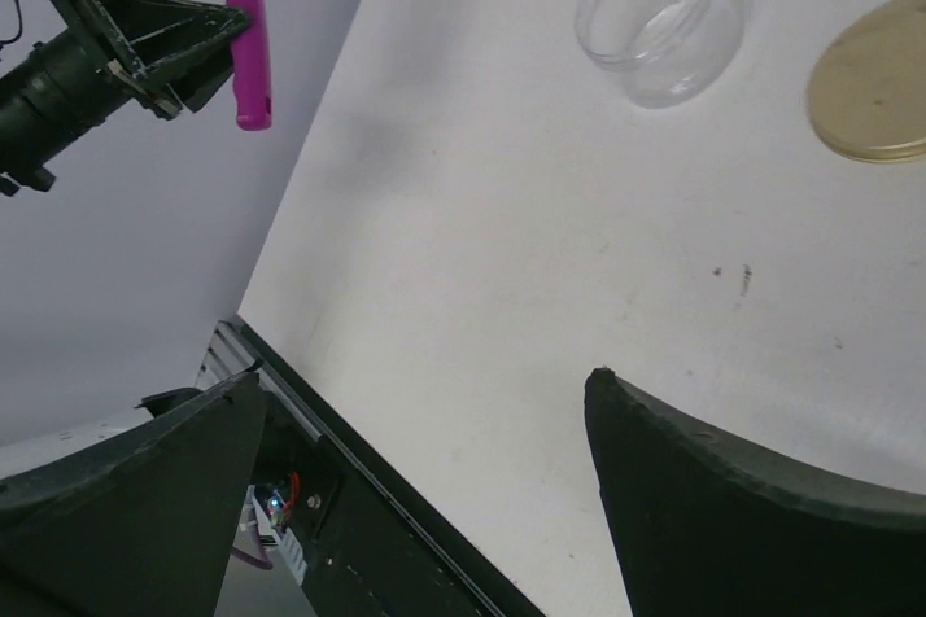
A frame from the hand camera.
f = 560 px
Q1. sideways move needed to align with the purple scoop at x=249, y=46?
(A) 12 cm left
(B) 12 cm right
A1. A

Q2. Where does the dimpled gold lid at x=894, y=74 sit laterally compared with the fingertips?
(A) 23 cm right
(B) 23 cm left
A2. A

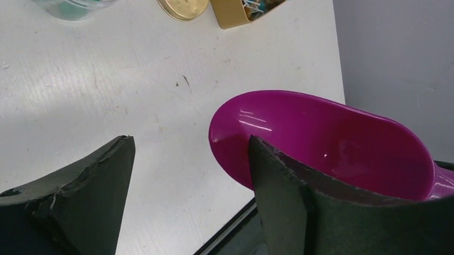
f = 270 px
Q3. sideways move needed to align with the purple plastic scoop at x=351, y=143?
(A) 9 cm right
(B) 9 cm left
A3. A

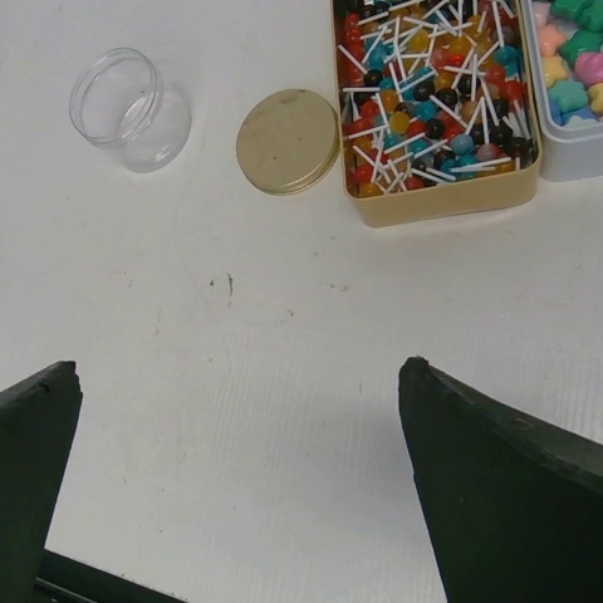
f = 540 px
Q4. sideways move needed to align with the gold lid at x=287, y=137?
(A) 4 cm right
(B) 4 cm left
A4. A

